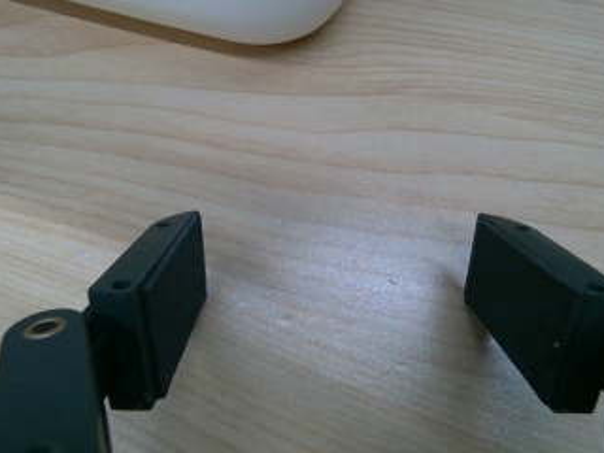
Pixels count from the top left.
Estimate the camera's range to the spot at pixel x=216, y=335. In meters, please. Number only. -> 0.099
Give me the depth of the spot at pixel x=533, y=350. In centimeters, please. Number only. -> 7.1
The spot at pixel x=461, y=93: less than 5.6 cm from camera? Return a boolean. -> false
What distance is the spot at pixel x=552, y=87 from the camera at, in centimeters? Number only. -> 13.9
